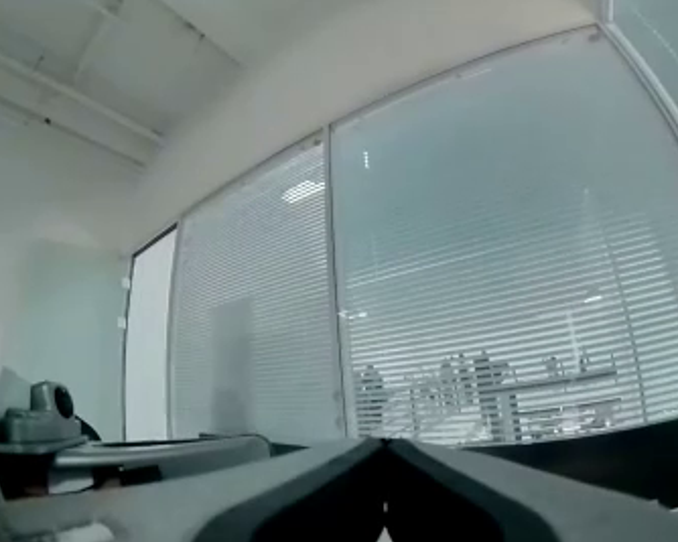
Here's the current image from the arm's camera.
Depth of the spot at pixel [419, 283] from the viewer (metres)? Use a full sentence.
The camera sees the spot at pixel [419, 283] at a depth of 0.873 metres.
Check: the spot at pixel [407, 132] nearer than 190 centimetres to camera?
Yep
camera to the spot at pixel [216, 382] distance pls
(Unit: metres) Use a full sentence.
The depth of the spot at pixel [216, 382] is 1.286 metres.
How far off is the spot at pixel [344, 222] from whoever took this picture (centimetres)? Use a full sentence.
From the lens, the spot at pixel [344, 222] is about 109.2 centimetres away.
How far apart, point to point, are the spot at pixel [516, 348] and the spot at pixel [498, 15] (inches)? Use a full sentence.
From the spot at pixel [516, 348] to the spot at pixel [498, 15] it is 50.4 inches.
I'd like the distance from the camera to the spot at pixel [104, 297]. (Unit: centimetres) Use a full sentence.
Looking through the camera, the spot at pixel [104, 297] is about 201.3 centimetres away.
